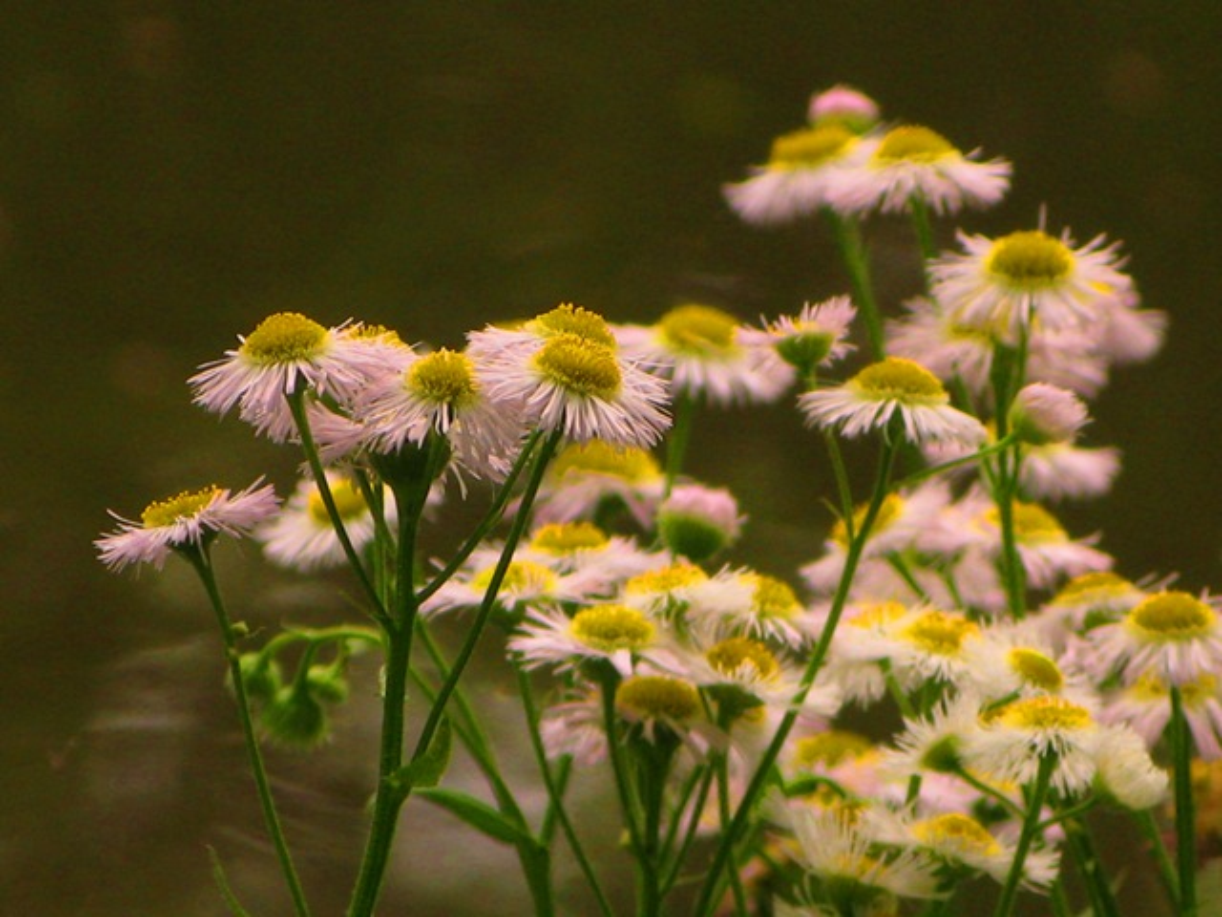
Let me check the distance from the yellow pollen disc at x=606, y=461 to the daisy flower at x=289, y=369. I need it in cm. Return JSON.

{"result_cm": 7}

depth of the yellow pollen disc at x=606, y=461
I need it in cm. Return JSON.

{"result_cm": 23}

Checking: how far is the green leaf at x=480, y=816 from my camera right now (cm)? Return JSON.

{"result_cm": 19}

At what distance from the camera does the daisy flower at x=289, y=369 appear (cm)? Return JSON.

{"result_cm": 17}

